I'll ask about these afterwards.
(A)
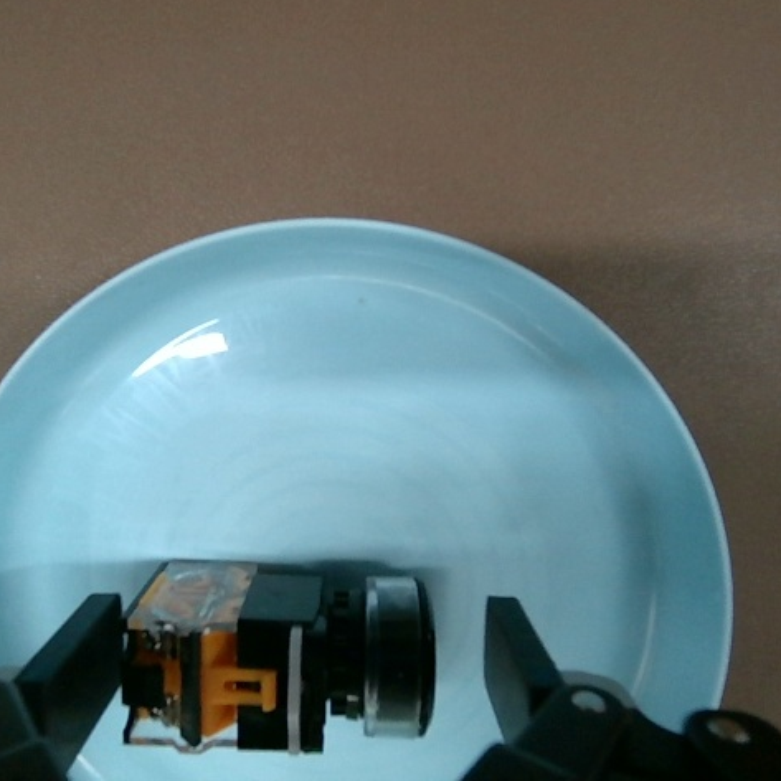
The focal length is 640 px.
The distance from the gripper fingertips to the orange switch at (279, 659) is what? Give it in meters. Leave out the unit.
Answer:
0.032
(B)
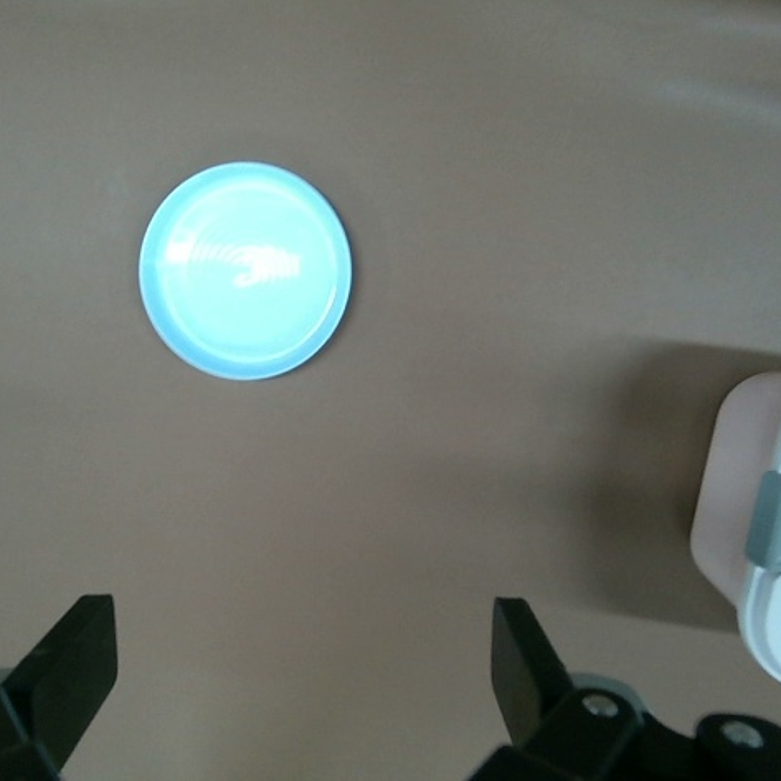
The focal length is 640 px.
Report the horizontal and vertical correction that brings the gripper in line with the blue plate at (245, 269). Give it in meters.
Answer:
0.077 to the left; 0.134 up
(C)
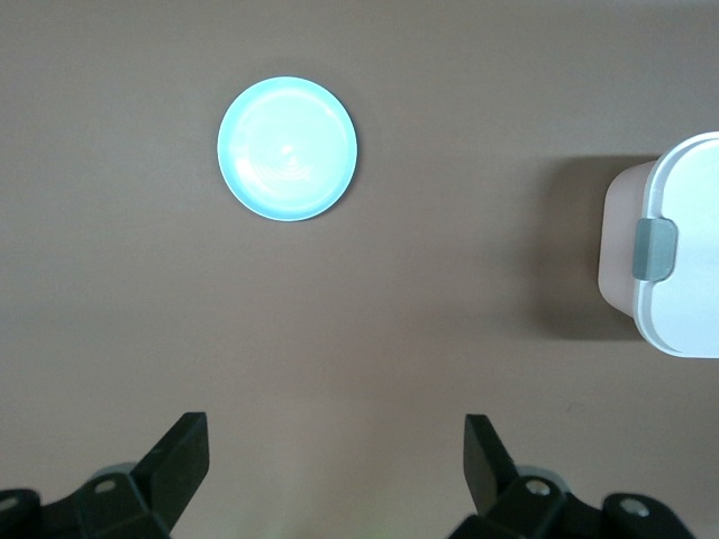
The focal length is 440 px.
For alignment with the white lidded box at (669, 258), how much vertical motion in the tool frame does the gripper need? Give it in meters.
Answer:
0.053 up
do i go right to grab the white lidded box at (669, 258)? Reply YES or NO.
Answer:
YES
